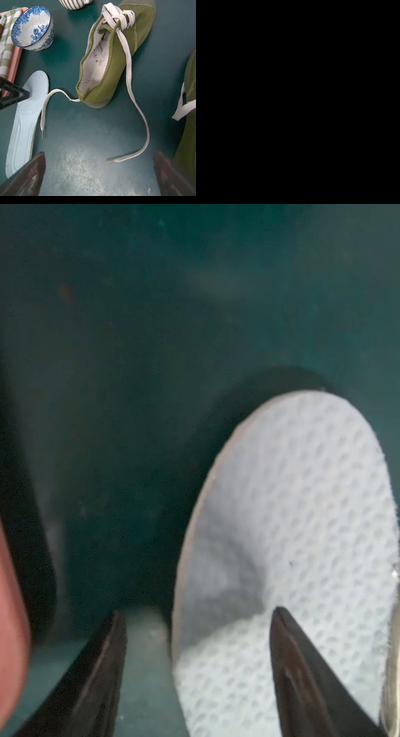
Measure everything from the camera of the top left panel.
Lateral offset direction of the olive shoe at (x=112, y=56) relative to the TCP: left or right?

right

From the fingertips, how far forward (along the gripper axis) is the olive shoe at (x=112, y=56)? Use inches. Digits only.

5.8

